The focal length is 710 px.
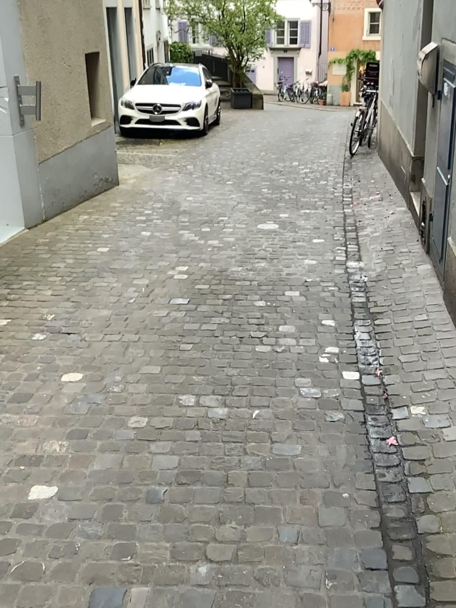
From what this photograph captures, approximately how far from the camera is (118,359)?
12.0 feet

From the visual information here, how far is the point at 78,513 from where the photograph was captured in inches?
97.7

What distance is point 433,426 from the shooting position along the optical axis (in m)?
2.95

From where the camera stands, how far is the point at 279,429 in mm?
3006

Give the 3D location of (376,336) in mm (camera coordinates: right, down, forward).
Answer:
(803, 175, 3865)

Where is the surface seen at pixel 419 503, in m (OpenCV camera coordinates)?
(0.66, 0.68, 2.49)

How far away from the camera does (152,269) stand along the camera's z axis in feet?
16.3

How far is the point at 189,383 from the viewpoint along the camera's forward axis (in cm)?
342

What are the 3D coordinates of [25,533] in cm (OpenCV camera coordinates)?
(-65, 74, 239)

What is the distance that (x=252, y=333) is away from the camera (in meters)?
3.95

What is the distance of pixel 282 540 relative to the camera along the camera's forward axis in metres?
2.35

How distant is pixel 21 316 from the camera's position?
4.22 metres

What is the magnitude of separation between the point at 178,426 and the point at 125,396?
379 millimetres
